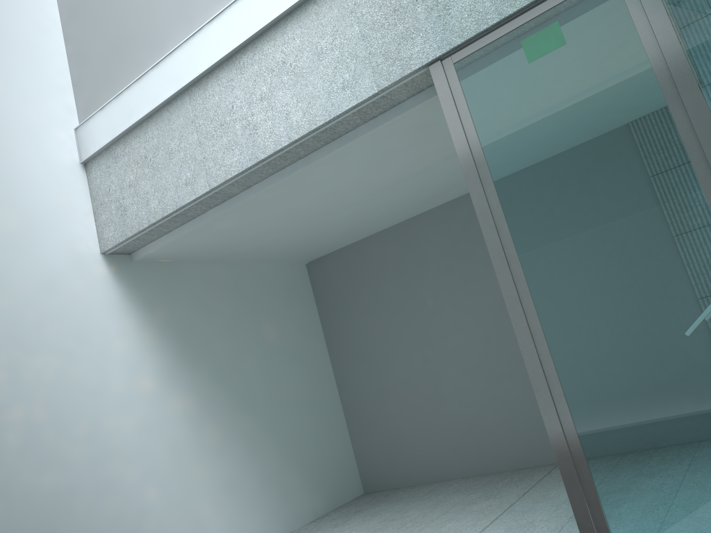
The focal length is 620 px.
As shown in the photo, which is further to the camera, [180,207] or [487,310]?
[487,310]

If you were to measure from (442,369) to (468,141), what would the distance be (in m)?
2.61

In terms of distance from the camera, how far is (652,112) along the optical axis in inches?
83.0

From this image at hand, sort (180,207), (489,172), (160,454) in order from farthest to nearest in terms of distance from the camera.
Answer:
(160,454) → (180,207) → (489,172)

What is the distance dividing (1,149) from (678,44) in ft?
11.4

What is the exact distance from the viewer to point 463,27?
2492mm

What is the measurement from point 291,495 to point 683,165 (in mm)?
3522

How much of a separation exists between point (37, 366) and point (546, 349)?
2649 millimetres

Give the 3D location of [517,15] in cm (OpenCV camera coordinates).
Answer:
(63, -89, 239)

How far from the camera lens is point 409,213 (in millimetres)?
4761

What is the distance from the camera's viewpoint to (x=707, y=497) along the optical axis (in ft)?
6.49

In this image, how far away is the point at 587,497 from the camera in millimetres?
2184

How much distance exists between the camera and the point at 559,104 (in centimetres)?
229

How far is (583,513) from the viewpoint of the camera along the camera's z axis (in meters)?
2.18

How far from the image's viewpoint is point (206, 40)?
333 cm

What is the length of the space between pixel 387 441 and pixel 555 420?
2.91 metres

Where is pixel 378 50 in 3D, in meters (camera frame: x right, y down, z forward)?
(0.10, -0.86, 2.72)

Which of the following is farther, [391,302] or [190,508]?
[391,302]

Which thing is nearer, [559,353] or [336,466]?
[559,353]

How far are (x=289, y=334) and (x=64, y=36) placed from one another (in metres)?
2.72

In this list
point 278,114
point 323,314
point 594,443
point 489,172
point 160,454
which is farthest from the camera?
point 323,314

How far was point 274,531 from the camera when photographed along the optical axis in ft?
13.8

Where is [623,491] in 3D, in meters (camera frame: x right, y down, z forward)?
(0.92, 0.85, 2.12)
